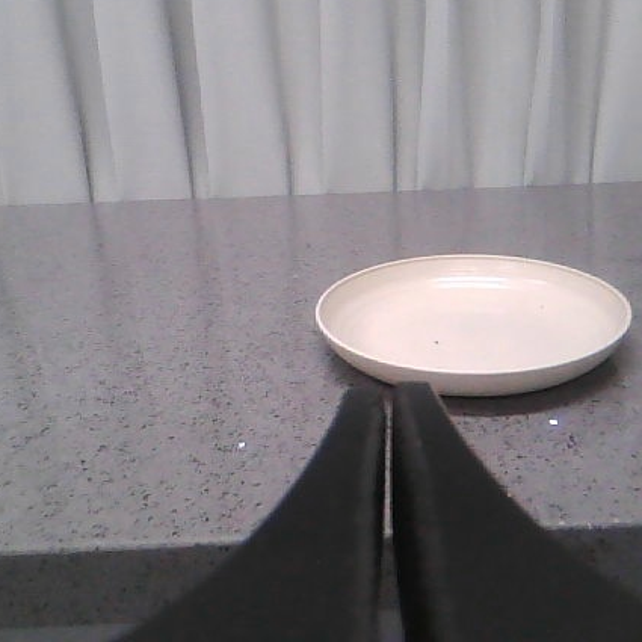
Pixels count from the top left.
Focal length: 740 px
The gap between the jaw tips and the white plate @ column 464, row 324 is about 381 millimeters.
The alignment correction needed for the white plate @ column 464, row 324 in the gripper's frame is 59 millimeters right and 160 millimeters down.
